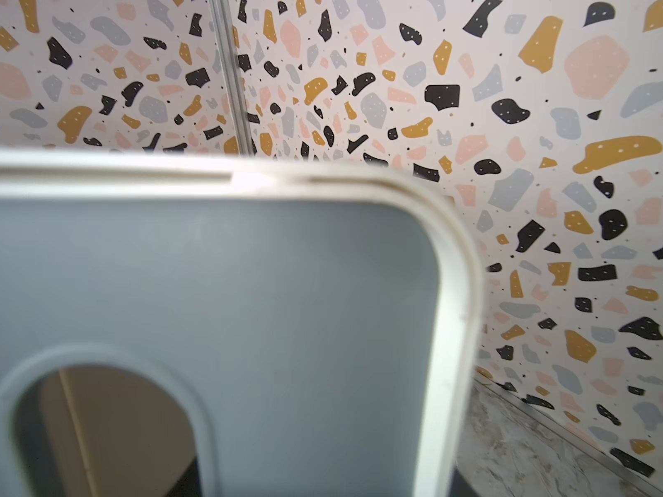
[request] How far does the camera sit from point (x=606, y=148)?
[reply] approximately 36.2 centimetres
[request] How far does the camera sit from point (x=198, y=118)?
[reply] approximately 69.8 centimetres
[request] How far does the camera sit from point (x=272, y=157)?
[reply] approximately 78.8 centimetres
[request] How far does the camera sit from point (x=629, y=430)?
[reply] approximately 51.5 centimetres
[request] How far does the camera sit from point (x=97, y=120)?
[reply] approximately 55.2 centimetres
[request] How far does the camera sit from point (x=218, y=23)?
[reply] approximately 62.9 centimetres
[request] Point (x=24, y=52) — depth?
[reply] approximately 44.7 centimetres
